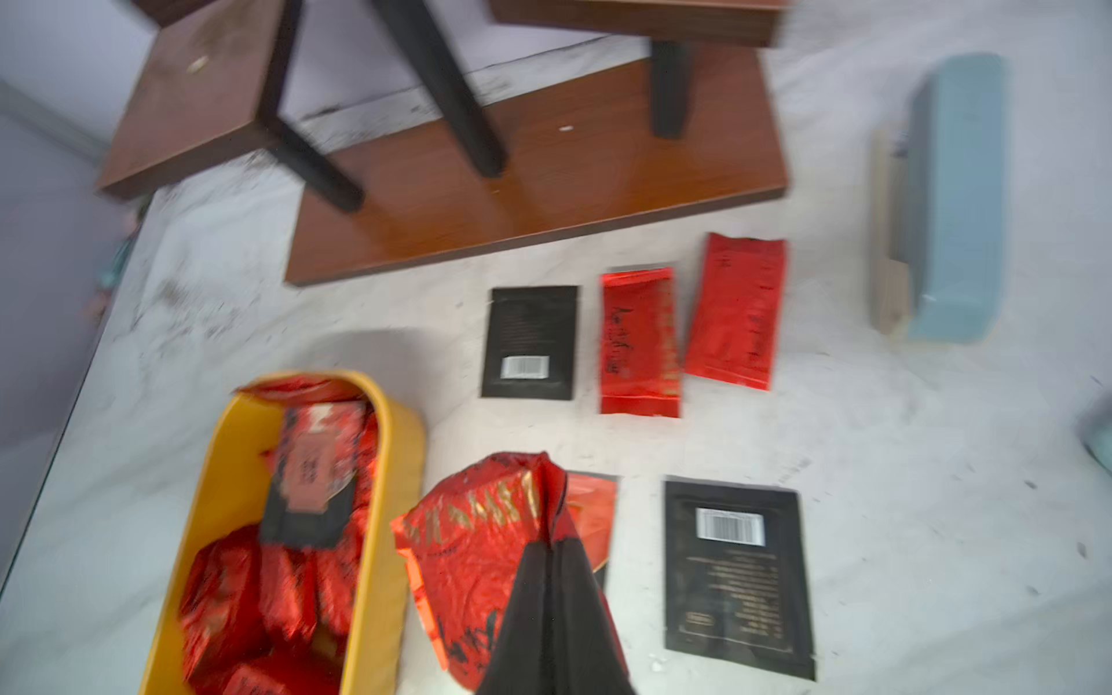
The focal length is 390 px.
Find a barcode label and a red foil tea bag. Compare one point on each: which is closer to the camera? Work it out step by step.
Barcode label: pixel (735, 527), depth: about 23.9 cm
Red foil tea bag: pixel (639, 324), depth: about 27.6 cm
Compare the depths: 23.9 < 27.6
Closer to the camera: barcode label
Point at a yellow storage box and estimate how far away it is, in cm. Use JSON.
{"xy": [229, 500], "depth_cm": 30.2}
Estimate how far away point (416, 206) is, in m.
0.38
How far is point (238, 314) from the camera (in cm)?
43.6
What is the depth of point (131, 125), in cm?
27.9
